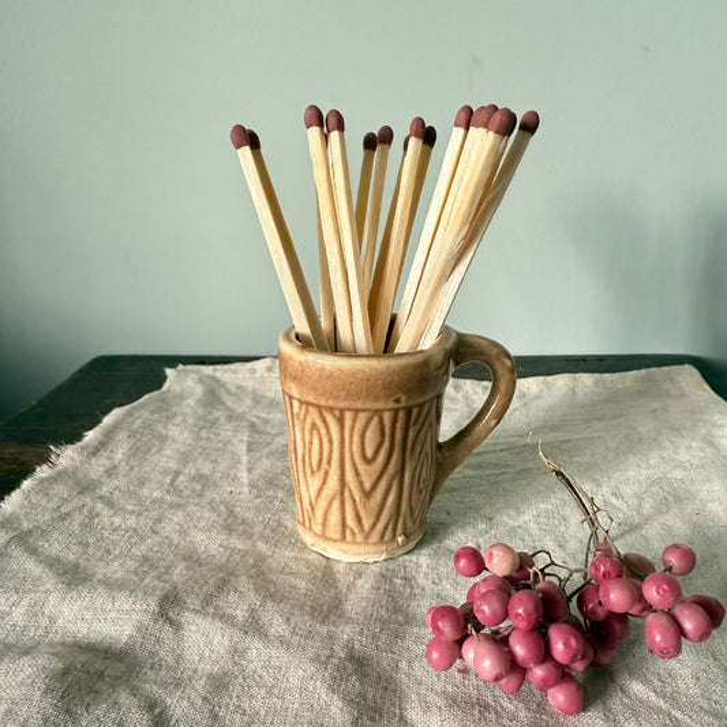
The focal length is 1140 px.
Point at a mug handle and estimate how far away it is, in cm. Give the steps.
Pixel: (486, 411)
Edges: (430, 501), (497, 343)
Size in pixels = sqrt((497 - 430)^2 + (501 - 343)^2) = 172 px
Actual size: about 2.5 cm
Depth = focal length * actual size / size in pixels = 1140 * 2.5 / 172 = 16.6 cm
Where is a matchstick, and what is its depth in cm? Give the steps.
Pixel: (330, 228)
Edges: (311, 105), (349, 351)
Size in pixels = sqrt((349 - 311)^2 + (351 - 105)^2) = 249 px
Actual size: about 3.4 cm
Depth = focal length * actual size / size in pixels = 1140 * 3.4 / 249 = 15.6 cm
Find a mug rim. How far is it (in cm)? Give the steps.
Pixel: (344, 355)
Edges: (278, 348), (450, 345)
Size in pixels = sqrt((450 - 278)^2 + (348 - 345)^2) = 172 px
Actual size: about 2.4 cm
Depth = focal length * actual size / size in pixels = 1140 * 2.4 / 172 = 15.9 cm
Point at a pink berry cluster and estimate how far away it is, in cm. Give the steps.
Pixel: (547, 626)
Edges: (433, 632), (714, 599)
Size in pixels = sqrt((714 - 433)^2 + (632 - 599)^2) = 283 px
Actual size: about 3.2 cm
Depth = focal length * actual size / size in pixels = 1140 * 3.2 / 283 = 12.9 cm
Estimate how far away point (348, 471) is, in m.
0.159
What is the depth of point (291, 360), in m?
0.157
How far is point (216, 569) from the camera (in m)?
0.159
